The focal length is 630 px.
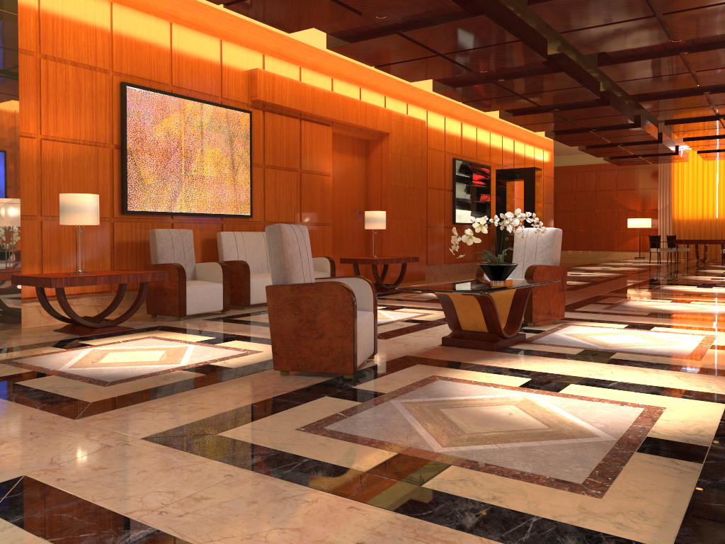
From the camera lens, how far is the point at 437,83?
409 inches

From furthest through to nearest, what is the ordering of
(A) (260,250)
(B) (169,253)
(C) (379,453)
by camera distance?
(A) (260,250) > (B) (169,253) > (C) (379,453)

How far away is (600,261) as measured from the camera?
70.9 ft

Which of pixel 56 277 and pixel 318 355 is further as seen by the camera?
pixel 56 277

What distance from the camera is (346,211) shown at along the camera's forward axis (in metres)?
11.1

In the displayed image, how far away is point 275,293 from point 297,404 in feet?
2.78

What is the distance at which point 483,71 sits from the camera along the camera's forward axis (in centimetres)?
958

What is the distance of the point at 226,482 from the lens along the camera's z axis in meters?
2.26

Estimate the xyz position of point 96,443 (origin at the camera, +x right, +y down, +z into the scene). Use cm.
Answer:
(-114, 84, 268)

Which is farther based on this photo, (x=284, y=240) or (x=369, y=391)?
(x=284, y=240)

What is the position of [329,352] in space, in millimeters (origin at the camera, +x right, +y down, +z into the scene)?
(-201, 645, 3837)

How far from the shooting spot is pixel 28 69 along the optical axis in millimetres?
6097

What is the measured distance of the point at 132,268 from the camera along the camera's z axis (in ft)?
23.2

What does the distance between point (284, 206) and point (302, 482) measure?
7.15 meters

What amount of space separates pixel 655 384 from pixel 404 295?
564cm

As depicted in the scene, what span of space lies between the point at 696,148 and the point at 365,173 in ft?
35.7

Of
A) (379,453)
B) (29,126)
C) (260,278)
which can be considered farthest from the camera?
(260,278)

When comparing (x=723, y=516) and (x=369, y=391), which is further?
(x=369, y=391)

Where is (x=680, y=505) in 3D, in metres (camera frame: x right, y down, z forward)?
(1.04, 0.85, 2.05)

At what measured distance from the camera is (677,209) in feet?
76.8

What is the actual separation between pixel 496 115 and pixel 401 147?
17.3ft

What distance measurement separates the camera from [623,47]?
26.3 ft

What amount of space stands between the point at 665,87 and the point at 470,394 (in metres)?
8.67
